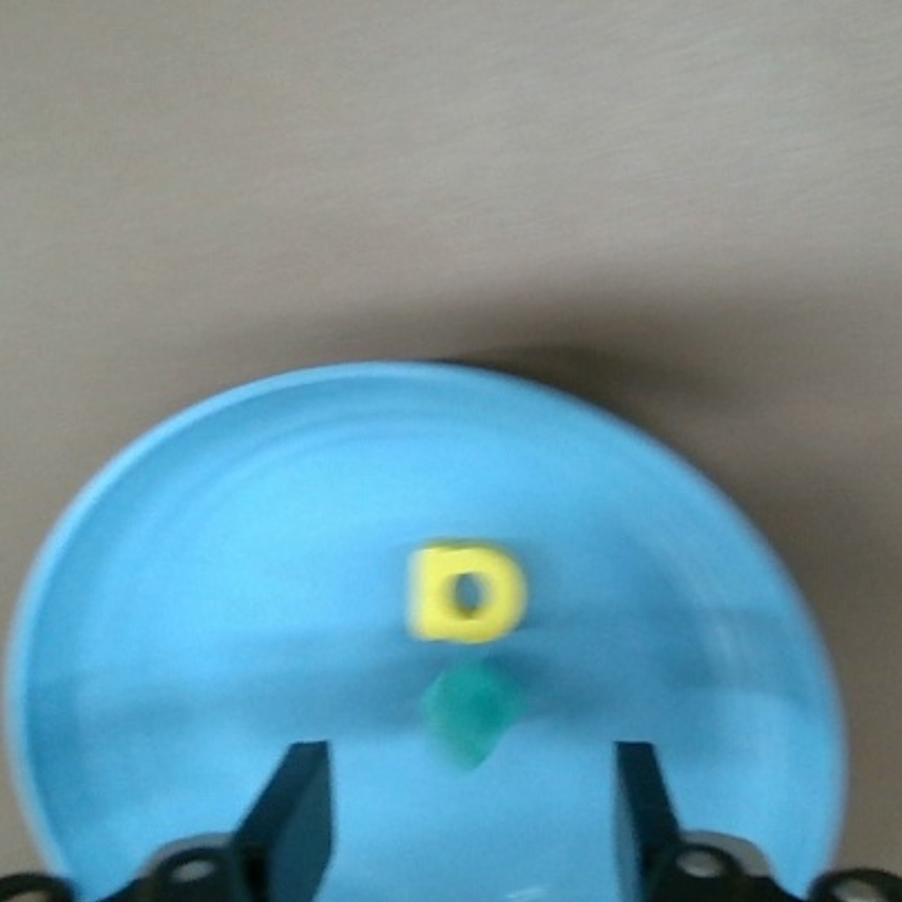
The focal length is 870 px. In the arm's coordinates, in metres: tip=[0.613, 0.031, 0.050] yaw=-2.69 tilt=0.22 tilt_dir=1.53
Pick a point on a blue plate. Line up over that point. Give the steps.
Blue plate: pixel (217, 592)
Spot straight below the gripper: (504, 650)
Error right in the image ≈ -0.072 m
Error up in the image ≈ 0.015 m
Image right, in the arm's axes = (cos(yaw), sin(yaw)) = (cos(-2.69), sin(-2.69)) = (-0.900, -0.436)
Image up, in the arm's axes = (-sin(yaw), cos(yaw)) = (0.436, -0.900)
Move = error right · image right + error up · image up = -0.072 · (-0.900, -0.436) + 0.015 · (0.436, -0.900) = (0.071, 0.018) m
Target = tip + move = (0.613, 0.031) + (0.071, 0.018) = (0.684, 0.049) m
Distance to move = √(0.071² + 0.018²) = 0.073 m
Lined up before the move (within 0.02 m)? 0.073 ≥ 0.02, so no
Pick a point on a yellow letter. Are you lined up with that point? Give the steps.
Yellow letter: pixel (440, 565)
Spot straight below the gripper: (504, 650)
Error right in the image ≈ -0.014 m
Error up in the image ≈ 0.024 m
Image right, in the arm's axes = (cos(yaw), sin(yaw)) = (cos(-2.69), sin(-2.69)) = (-0.900, -0.436)
Image up, in the arm's axes = (-sin(yaw), cos(yaw)) = (0.436, -0.900)
Move = error right · image right + error up · image up = -0.014 · (-0.900, -0.436) + 0.024 · (0.436, -0.900) = (0.023, -0.015) m
Target = tip + move = (0.613, 0.031) + (0.023, -0.015) = (0.636, 0.016) m
Distance to move = √(0.023² + (-0.015)²) = 0.027 m
Lined up (within 0.02 m)? 0.027 ≥ 0.02, so no
